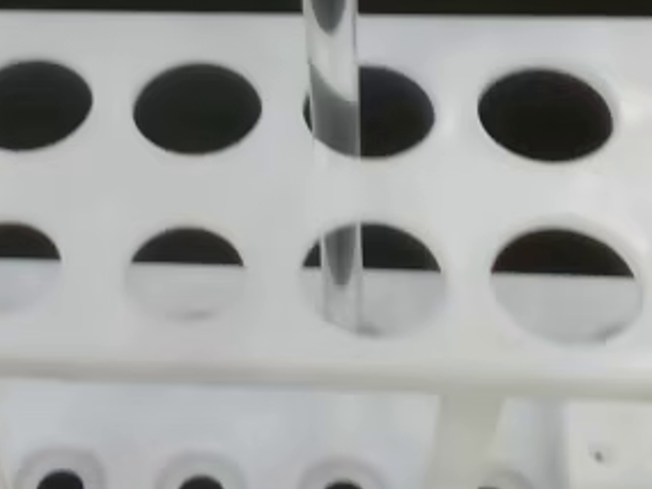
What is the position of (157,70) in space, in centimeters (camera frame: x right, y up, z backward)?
(-2.8, 3.0, -23.4)

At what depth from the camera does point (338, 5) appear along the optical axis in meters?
0.196

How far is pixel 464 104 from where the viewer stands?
0.760ft

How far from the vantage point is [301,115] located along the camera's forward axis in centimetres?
22.9

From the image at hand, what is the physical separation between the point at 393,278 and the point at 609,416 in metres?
0.055

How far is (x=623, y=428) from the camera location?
0.281 m

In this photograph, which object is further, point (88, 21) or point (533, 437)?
point (533, 437)

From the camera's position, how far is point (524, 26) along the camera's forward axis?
24.2 cm

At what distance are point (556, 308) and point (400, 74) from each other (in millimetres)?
92

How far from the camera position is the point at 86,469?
0.931ft

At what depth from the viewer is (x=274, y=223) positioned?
21.7cm

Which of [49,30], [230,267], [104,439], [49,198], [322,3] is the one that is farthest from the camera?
[230,267]

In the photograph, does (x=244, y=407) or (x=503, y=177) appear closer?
(x=503, y=177)

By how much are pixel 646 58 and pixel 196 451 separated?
11.8 cm

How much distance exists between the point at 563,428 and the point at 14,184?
123mm

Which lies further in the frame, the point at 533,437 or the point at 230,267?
the point at 230,267

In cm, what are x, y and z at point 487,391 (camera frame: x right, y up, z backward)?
(2.3, -2.1, -20.6)

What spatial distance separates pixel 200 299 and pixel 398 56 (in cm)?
9.0

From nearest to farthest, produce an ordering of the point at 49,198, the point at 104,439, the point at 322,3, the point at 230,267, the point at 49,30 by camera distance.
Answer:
the point at 322,3 → the point at 49,198 → the point at 49,30 → the point at 104,439 → the point at 230,267

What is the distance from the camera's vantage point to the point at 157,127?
33.4 cm

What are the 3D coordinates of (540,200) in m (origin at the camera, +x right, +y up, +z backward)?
(0.033, 0.007, -0.221)

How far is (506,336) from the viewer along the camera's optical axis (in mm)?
206
